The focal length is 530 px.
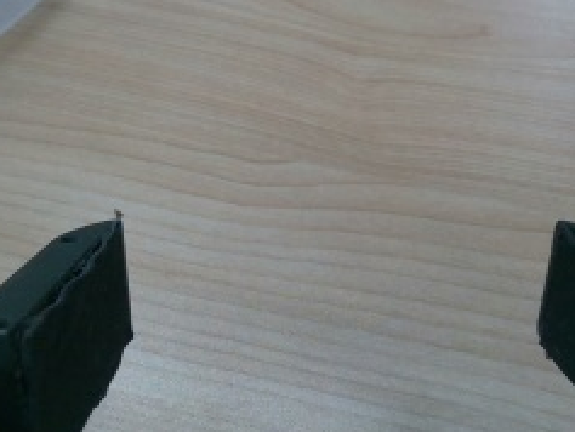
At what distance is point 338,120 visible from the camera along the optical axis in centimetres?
19.9

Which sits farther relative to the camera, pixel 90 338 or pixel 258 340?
pixel 258 340

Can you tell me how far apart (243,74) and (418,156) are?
0.078 m

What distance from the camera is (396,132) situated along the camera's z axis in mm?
196

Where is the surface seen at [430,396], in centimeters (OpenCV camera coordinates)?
(3.9, 4.9, 14.2)

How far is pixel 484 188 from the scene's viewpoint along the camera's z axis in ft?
0.596

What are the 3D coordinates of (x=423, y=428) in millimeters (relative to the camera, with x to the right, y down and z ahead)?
(36, 55, 138)

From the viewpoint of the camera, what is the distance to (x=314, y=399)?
0.465 ft

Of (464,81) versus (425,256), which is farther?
(464,81)

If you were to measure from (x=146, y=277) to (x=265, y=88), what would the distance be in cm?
9.1

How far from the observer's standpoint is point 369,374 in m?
0.146

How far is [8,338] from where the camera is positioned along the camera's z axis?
0.062 metres

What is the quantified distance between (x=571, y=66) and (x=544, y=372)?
13.6 cm

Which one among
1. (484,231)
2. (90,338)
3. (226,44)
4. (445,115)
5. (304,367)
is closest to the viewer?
(90,338)

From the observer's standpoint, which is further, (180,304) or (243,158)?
(243,158)

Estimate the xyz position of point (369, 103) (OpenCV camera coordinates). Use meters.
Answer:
(0.032, -0.044, 0.204)

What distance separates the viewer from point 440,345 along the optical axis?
0.150m

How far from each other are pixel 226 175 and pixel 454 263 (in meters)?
0.081

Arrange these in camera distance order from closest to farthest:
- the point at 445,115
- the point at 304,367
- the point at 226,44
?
the point at 304,367
the point at 445,115
the point at 226,44

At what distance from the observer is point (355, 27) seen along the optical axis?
0.230 m

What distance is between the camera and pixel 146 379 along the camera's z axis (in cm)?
14.5

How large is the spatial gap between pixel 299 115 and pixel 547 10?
13.3cm

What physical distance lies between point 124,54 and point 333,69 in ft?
0.286
